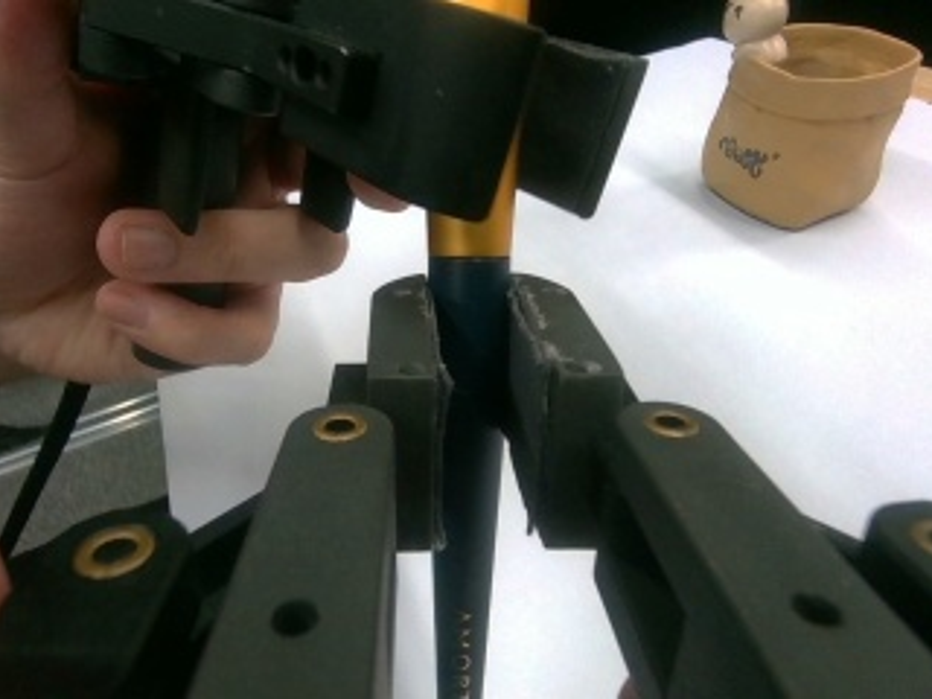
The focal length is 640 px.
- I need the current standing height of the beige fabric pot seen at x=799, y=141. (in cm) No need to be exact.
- 8 centimeters.
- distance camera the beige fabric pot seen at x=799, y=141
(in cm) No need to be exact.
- 29 centimeters.
